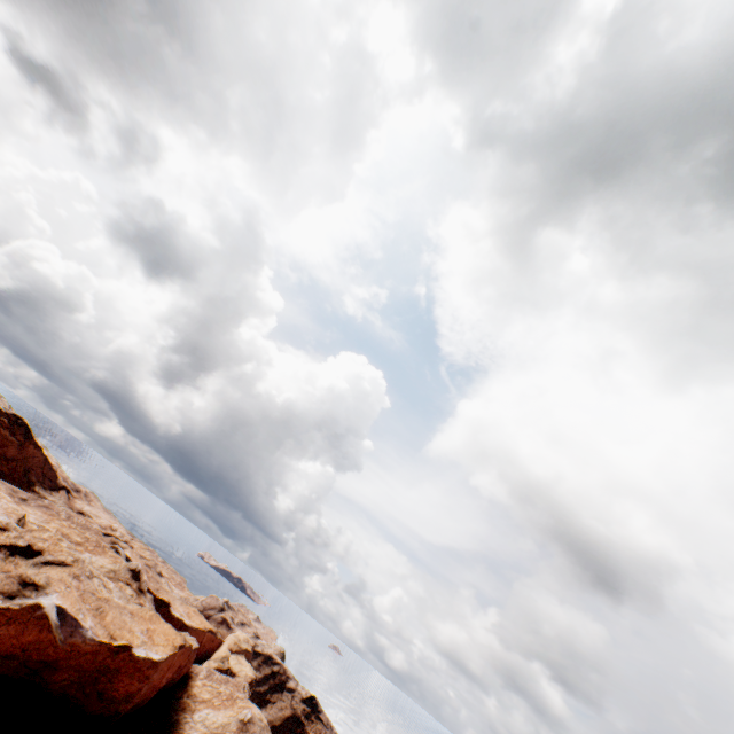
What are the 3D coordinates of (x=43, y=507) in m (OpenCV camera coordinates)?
(-48.94, 21.22, 55.44)

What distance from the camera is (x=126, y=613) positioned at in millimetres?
43312

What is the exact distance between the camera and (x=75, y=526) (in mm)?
58156

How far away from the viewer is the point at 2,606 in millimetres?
29031

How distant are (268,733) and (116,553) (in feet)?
118

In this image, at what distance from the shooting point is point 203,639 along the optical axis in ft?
224

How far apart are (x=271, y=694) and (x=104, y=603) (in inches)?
2100

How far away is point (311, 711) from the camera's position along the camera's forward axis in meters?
74.1

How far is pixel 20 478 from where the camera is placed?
6306 centimetres

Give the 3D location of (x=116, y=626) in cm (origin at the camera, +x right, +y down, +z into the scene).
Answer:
(-2710, 2809, 3969)

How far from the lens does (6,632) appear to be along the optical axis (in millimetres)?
28531

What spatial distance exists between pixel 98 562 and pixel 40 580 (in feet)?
83.5

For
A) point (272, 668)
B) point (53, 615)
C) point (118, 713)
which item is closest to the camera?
point (53, 615)

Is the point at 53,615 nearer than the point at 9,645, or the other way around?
the point at 9,645

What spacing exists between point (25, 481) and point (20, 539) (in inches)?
1355

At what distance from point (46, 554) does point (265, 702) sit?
2366 inches

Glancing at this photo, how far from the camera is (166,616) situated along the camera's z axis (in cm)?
6444

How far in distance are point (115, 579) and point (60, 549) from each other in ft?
50.7

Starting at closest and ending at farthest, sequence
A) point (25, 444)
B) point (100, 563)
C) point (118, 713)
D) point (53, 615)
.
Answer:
point (53, 615) → point (118, 713) → point (100, 563) → point (25, 444)

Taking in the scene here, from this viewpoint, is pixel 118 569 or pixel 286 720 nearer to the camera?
pixel 118 569

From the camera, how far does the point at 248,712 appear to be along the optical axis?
49812 millimetres

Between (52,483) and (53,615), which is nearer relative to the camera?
(53,615)

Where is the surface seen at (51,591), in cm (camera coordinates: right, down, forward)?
(-2873, 2039, 3338)
